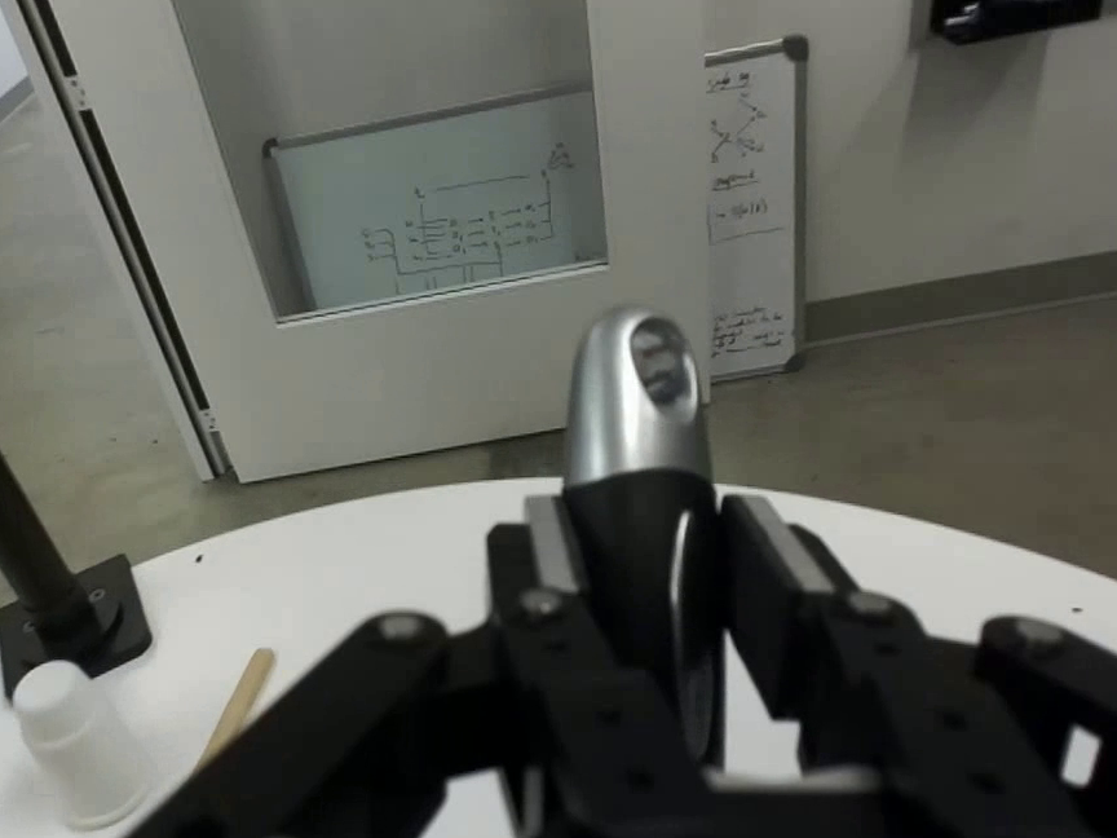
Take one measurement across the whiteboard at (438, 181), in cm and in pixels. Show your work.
True size ≈ 32.3 cm
Edges: (426, 115), (458, 290)
Size in pixels = √((458 - 426)² + (290 - 115)²) = 178 px
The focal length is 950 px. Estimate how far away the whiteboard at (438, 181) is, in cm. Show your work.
Depth = focal length × true size / size in pixels = 950 × 32.3 / 178 = 172.4 cm
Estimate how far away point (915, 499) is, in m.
1.622
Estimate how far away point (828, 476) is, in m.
1.705
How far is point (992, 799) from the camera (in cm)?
8.6
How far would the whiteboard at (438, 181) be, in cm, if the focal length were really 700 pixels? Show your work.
Depth = focal length × true size / size in pixels = 700 × 32.3 / 178 = 127.0 cm
